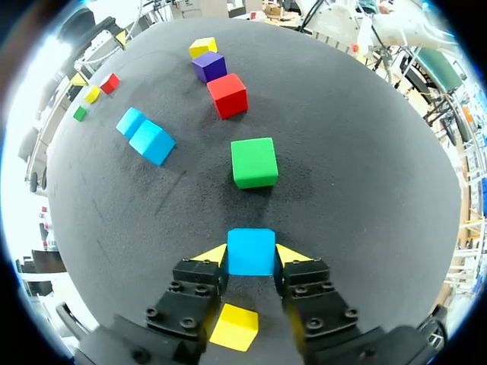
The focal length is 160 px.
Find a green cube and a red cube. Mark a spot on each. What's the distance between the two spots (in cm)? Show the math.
Green cube: pixel (254, 163), depth ≈ 10.8 cm
Red cube: pixel (227, 95), depth ≈ 12.3 cm
Gap across the image ≈ 6.7 cm
Depth gap = 12.3 − 10.8 = 1.5 cm
Total distance = √(gap across the image² + depth gap²) = √(6.7² + 1.5²) = 6.9 cm
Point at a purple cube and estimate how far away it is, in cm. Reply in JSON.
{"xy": [208, 66], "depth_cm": 13.9}
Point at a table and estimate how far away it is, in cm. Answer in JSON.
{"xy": [364, 151], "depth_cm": 13.8}
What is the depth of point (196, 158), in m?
0.142
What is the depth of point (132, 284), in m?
0.114
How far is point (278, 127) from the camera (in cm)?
14.7
